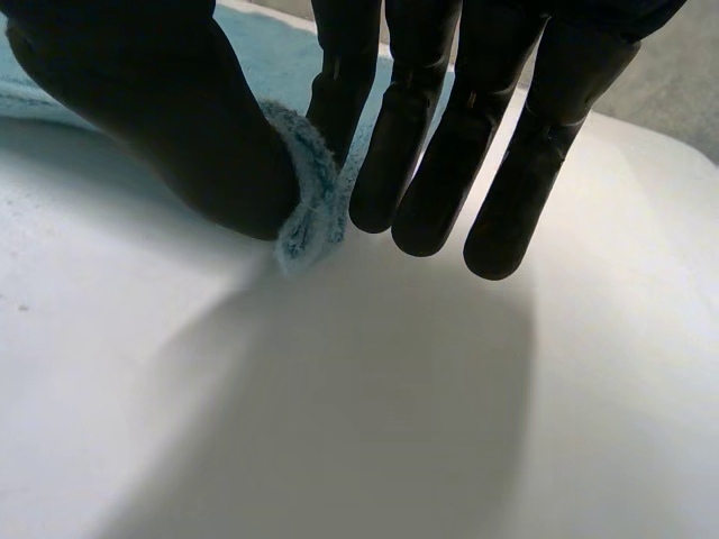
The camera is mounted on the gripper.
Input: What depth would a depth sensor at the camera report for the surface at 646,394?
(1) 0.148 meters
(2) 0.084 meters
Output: 1
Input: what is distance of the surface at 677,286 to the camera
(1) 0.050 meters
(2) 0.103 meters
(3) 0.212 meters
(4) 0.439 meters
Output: 3
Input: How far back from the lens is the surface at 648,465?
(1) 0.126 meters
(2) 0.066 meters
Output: 1
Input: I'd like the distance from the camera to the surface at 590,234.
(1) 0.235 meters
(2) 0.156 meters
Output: 1
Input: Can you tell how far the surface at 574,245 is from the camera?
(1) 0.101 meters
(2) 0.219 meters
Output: 2
